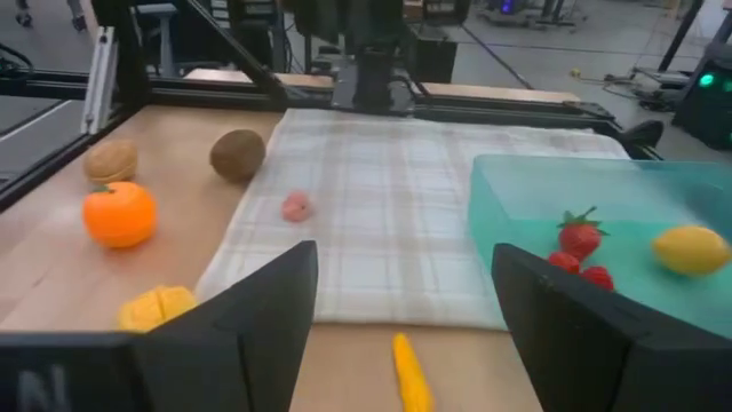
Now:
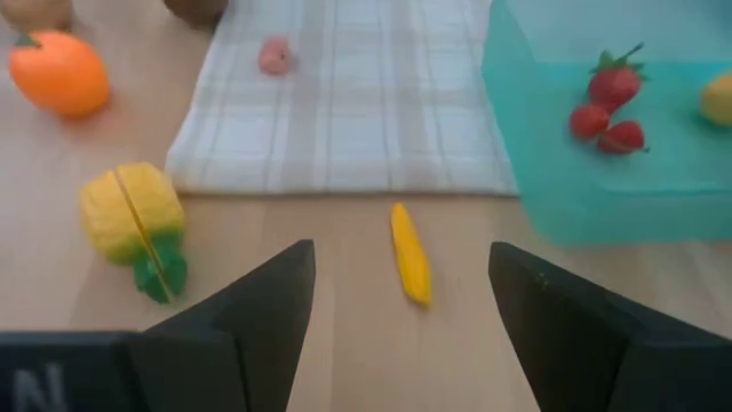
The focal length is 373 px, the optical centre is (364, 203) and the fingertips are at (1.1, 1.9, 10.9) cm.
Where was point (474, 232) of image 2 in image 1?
[468, 362]
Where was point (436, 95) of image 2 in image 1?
[431, 244]
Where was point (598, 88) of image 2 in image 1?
[566, 240]
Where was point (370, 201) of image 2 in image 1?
[374, 330]
